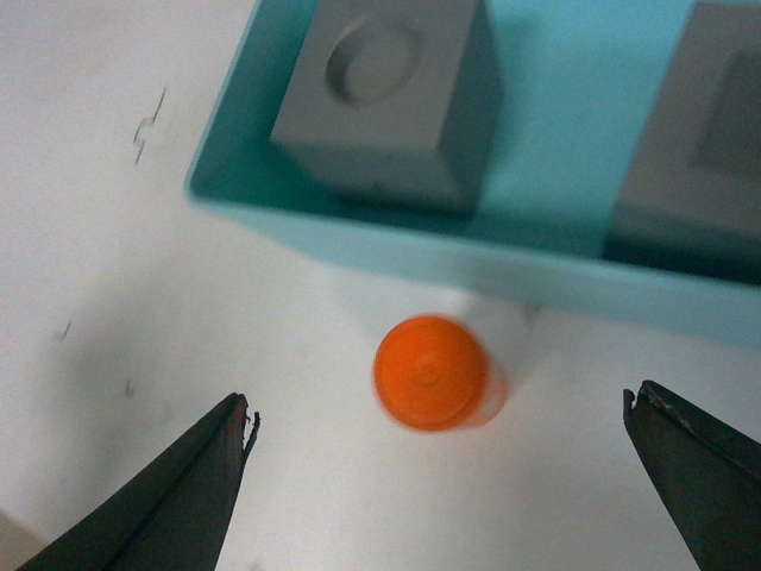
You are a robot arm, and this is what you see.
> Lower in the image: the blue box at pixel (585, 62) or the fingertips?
The fingertips are lower in the image.
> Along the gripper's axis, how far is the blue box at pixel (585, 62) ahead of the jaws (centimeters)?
That'd be 23.6 cm.
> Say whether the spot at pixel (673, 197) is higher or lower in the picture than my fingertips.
In the picture, the spot at pixel (673, 197) appears higher than the fingertips.
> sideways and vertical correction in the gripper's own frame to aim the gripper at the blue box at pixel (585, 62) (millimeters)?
The gripper should go 113 mm to the right and 48 mm up.
